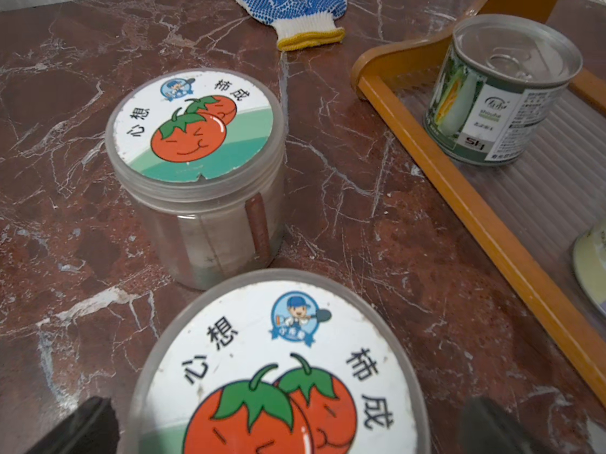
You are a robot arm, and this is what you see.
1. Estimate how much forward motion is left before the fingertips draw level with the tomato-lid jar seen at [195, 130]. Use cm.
10.3
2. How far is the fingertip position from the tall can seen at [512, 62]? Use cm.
22.6
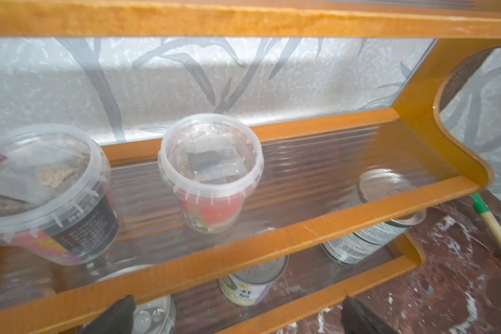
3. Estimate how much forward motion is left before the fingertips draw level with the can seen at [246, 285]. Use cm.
8.8
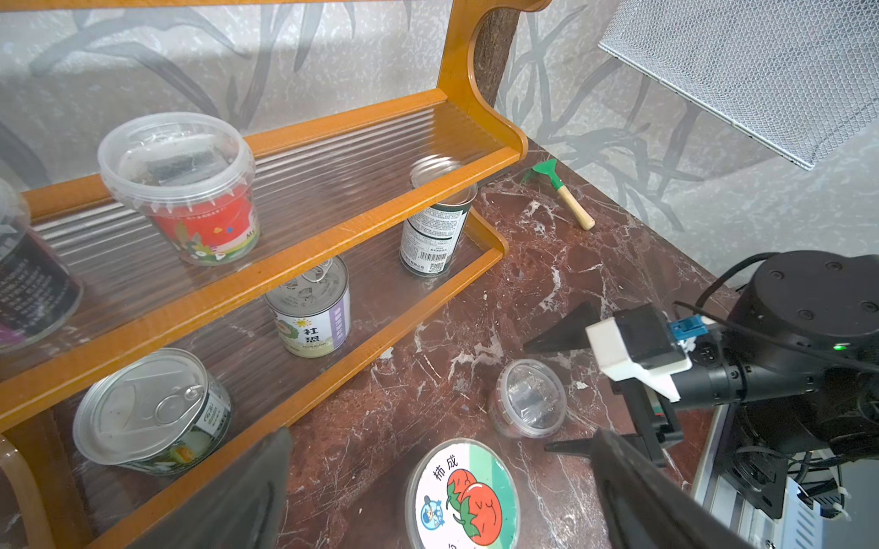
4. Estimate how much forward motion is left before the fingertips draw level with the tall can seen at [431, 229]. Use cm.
26.6
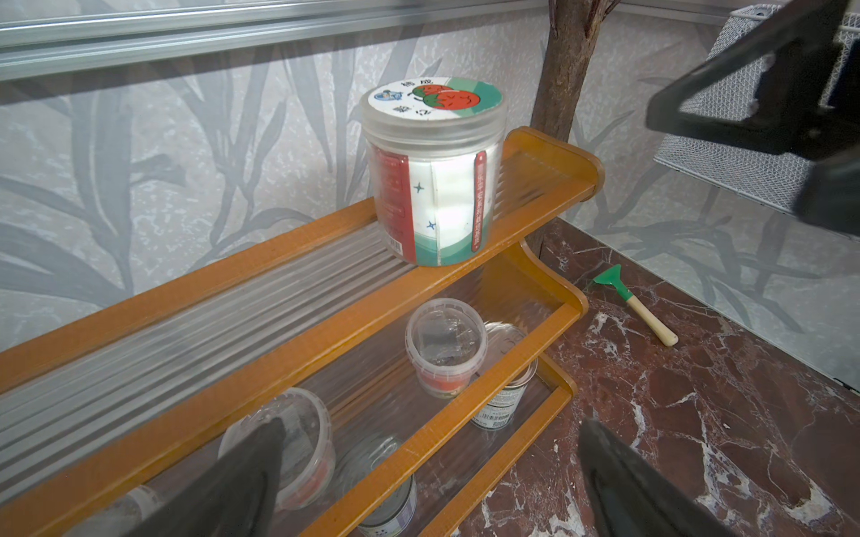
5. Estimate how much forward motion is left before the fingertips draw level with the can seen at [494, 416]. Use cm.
18.4
